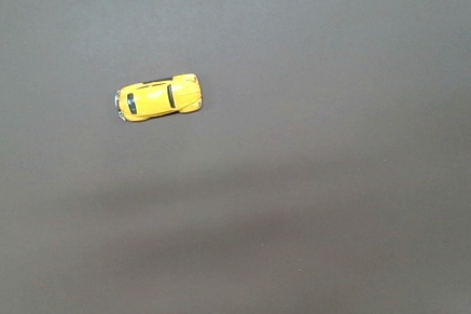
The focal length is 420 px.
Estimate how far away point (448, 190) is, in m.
0.587
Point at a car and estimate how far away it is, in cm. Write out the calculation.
Position in the image: (139, 101)
Opposite edges: (115, 106), (201, 90)
Size in pixels = √((201 - 115)² + (106 - 90)²) = 87 px
True size ≈ 11.2 cm
Depth = focal length · true size / size in pixels = 420 · 11.2 / 87 = 54.1 cm
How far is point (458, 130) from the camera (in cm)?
56.7
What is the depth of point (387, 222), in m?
0.595
